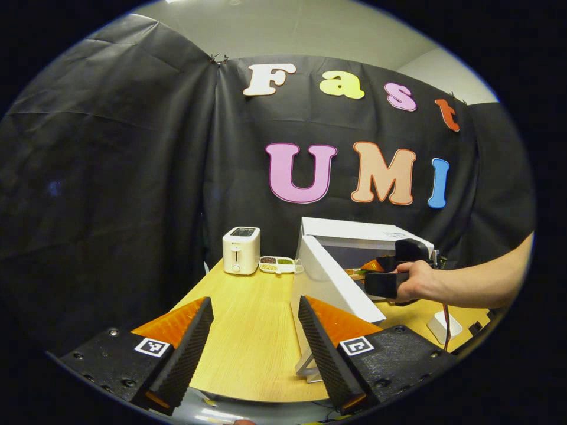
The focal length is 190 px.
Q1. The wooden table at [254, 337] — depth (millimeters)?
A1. 344

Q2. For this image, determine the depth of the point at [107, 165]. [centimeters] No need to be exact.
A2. 32

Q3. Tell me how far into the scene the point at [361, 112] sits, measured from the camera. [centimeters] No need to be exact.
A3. 74

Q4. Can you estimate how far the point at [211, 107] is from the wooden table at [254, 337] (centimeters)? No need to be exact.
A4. 103

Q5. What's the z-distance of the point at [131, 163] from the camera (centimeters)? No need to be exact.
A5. 40

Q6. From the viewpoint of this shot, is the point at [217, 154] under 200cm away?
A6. Yes

